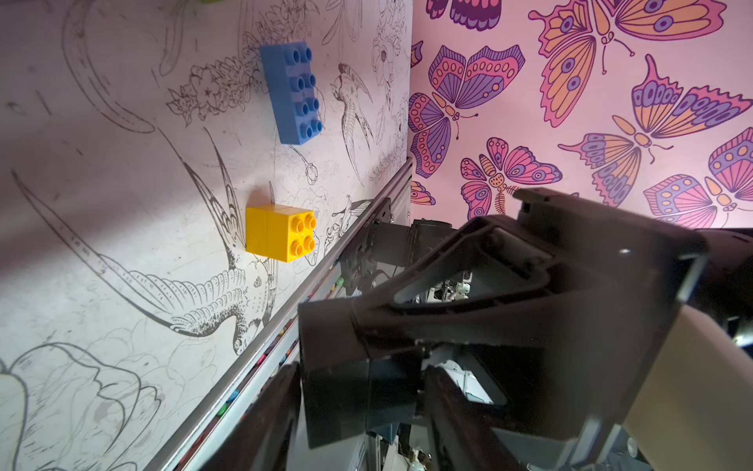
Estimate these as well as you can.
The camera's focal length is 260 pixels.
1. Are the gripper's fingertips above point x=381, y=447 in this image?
yes
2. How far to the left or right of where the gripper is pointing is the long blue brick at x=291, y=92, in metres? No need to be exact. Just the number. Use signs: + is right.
-0.05
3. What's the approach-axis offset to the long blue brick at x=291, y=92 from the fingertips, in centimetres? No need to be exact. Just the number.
15
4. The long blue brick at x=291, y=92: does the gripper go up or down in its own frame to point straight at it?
up
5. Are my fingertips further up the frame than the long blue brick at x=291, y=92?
no
